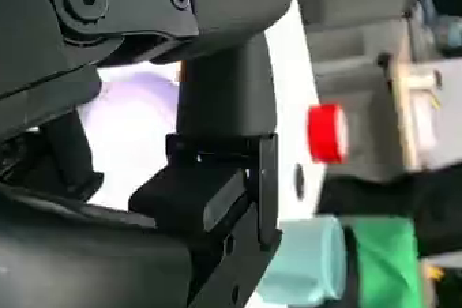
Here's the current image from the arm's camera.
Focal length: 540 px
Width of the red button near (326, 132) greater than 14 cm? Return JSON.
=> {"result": false}
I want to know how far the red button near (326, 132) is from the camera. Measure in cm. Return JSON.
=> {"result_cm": 80.1}
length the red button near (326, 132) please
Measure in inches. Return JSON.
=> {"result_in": 3.7}
